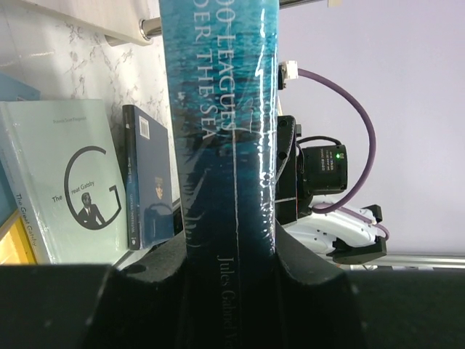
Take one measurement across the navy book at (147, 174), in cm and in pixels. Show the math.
True span ≈ 21.5 cm
Opposite edges: (144, 112), (151, 245)
Span in the image = √((151 − 144)² + (245 − 112)²) = 133 px
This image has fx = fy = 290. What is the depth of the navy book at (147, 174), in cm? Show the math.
Depth = focal length × true span / span in the image = 290 × 21.5 / 133 = 46.9 cm
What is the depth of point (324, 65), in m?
0.732
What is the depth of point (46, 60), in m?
0.343
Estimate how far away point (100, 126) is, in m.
0.376
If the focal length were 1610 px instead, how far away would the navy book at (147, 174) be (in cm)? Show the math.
Depth = focal length × true span / span in the image = 1610 × 21.5 / 133 = 260.3 cm
